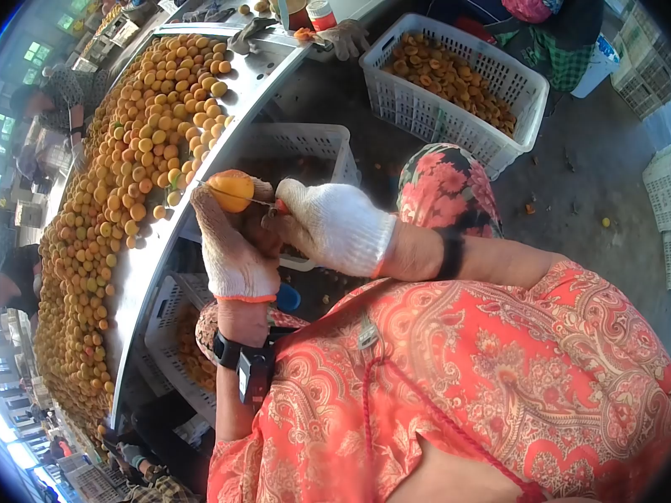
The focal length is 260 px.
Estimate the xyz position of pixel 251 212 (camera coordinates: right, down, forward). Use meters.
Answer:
(-0.083, -0.039, 0.245)

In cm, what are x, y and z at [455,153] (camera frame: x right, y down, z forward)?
(16.7, -13.5, 31.0)

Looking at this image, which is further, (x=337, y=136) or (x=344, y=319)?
(x=337, y=136)

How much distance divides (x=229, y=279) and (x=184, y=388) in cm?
78.0

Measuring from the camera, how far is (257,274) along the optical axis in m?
0.238

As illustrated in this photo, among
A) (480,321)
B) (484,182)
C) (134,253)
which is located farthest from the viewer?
(134,253)

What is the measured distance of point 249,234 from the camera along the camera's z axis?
24.7cm

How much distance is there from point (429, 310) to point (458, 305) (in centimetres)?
2.4

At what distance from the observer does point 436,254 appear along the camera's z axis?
0.741 feet

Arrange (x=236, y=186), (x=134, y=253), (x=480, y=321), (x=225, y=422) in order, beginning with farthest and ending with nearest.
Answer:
1. (x=134, y=253)
2. (x=225, y=422)
3. (x=236, y=186)
4. (x=480, y=321)

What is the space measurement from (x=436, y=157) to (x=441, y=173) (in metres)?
0.026

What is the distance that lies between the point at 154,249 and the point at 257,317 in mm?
461

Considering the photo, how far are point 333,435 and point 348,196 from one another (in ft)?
0.670

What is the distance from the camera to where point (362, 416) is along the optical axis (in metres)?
0.158

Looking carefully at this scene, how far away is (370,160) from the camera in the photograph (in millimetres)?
817

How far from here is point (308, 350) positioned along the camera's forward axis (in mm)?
232

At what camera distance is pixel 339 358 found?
0.703 ft

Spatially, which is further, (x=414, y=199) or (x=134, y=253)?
(x=134, y=253)

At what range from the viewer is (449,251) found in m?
0.235

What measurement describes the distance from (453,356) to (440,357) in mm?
13

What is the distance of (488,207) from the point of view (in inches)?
12.20

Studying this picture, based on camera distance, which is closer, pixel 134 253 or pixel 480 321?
pixel 480 321

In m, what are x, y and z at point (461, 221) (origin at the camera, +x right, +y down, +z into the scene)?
(0.170, -0.040, 0.315)
